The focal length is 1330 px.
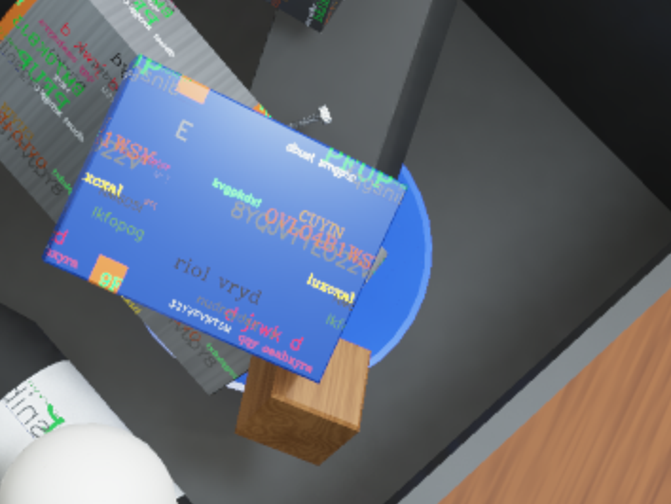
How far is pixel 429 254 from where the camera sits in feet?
1.999

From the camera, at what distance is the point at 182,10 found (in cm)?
65.5

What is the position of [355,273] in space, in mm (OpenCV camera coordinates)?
(7, 8, 470)

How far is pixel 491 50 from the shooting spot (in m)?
0.669

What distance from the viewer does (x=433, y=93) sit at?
25.90 inches

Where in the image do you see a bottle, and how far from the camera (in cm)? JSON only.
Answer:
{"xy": [12, 402], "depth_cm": 52.5}

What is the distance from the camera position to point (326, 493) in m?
0.591

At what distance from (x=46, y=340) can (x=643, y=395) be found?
277 millimetres

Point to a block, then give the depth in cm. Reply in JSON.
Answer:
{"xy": [306, 406], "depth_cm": 49.1}

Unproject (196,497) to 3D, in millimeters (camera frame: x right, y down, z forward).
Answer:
(-61, 109, 582)

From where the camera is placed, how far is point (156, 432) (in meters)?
0.589

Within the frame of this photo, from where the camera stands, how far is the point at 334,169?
46.6 centimetres

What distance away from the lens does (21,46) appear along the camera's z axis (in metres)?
0.507
